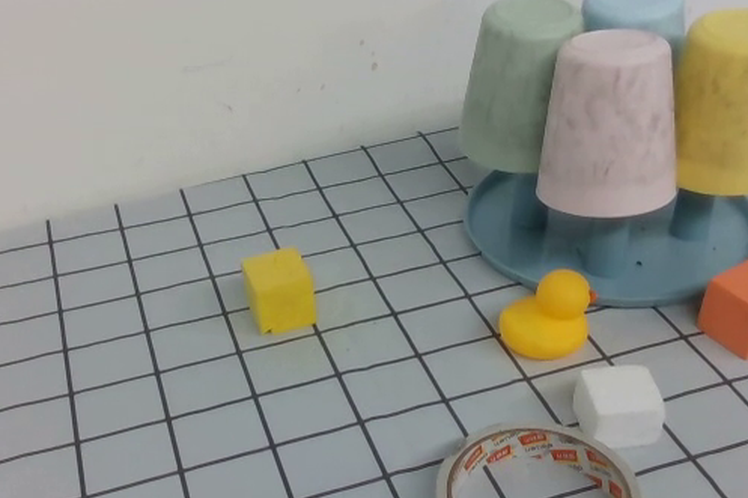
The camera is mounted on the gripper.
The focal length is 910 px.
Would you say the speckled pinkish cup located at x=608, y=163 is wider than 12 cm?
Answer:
No
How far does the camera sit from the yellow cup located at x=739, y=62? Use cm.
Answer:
That's 49.0 cm.
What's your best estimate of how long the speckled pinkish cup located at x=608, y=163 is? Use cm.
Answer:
Best guess, 10.0 cm.
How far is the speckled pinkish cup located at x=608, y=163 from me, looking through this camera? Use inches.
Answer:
Its depth is about 19.5 in.
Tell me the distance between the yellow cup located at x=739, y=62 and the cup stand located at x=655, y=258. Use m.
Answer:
Around 0.134 m.
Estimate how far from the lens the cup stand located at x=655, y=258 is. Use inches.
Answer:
Roughly 23.0 in from the viewpoint.
